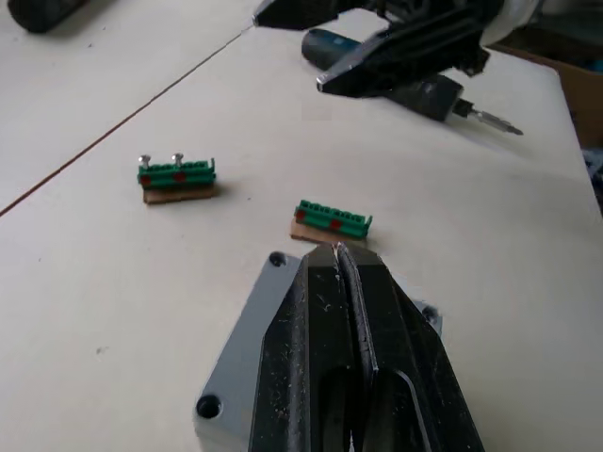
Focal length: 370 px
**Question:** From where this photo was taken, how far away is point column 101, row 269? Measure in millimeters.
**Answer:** roughly 205 mm

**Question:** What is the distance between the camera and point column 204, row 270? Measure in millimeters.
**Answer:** roughly 218 mm

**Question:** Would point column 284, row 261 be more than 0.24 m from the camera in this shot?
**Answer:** nope

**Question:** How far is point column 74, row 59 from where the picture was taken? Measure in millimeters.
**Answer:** roughly 332 mm

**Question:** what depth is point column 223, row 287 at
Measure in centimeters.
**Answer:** roughly 21.2 cm

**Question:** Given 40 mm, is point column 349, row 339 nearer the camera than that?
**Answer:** nope

